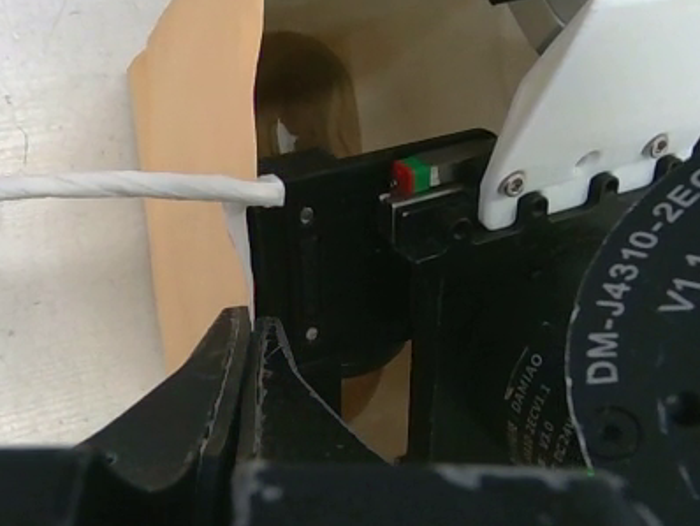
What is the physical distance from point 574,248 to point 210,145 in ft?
0.294

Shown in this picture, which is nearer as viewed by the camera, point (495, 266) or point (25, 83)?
point (495, 266)

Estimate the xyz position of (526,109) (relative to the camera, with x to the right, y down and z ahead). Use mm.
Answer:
(33, -29, 134)

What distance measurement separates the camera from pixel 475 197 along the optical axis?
0.473 feet

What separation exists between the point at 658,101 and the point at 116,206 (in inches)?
11.67

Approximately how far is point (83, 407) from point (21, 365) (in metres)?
0.041

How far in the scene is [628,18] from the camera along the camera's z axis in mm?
119

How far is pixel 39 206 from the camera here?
0.349 meters

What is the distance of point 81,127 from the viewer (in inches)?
14.09

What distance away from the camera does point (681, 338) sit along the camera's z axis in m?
0.096

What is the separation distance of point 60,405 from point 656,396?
1.096 feet

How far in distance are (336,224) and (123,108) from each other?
265 mm

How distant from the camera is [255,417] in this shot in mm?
88

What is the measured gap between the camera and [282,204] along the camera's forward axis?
137 millimetres

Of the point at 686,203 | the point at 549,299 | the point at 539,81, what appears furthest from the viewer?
the point at 549,299

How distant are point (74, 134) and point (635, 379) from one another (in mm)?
330

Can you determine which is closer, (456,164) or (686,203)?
(686,203)

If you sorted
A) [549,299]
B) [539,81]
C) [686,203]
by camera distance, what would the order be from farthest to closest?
1. [549,299]
2. [539,81]
3. [686,203]

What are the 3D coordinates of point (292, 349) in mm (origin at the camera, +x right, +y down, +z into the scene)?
(-13, 19, 156)

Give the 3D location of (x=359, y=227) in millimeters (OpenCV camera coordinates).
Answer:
(2, -8, 148)

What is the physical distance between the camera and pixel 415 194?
142 millimetres

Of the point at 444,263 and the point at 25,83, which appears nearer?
the point at 444,263

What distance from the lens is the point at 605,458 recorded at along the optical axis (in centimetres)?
9.6
